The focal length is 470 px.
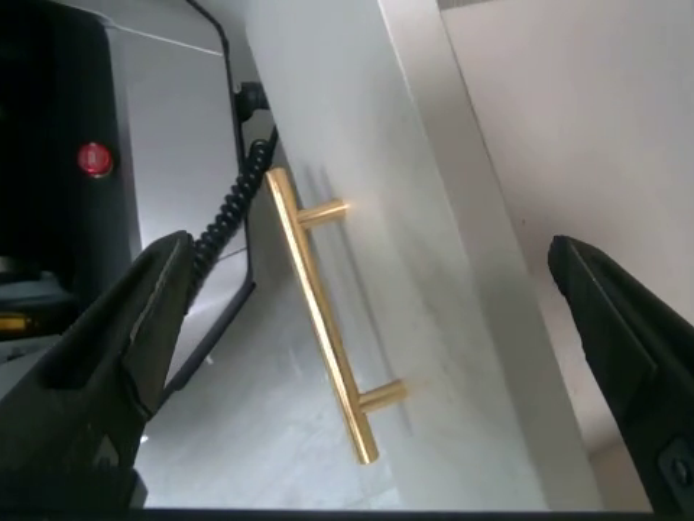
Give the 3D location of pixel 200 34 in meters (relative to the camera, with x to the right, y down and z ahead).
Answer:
(-0.135, -0.206, 0.431)

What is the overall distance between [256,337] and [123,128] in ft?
0.81

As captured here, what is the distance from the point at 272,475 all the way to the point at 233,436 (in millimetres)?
59

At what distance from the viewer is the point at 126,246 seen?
41.0 centimetres

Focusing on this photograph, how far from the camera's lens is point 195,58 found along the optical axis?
0.43 metres

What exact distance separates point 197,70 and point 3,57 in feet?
0.49

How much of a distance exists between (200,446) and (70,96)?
0.37 metres

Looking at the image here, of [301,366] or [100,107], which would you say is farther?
[301,366]

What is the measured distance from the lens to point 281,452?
51.1cm

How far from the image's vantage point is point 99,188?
1.348ft

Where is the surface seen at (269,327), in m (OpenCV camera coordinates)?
(-0.087, 0.073, 0.518)

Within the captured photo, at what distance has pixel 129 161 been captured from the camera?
412 millimetres

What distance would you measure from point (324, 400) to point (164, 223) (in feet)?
0.83

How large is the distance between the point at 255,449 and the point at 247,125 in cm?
34.0

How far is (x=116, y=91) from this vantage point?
41.4 centimetres

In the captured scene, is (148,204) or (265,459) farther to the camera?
(265,459)

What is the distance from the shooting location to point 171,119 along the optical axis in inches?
16.50

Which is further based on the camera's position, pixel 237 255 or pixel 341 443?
pixel 341 443

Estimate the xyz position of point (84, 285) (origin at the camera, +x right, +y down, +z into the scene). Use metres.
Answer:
(-0.230, 0.022, 0.410)

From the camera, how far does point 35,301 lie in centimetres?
37.8

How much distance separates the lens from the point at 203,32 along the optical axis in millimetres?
432
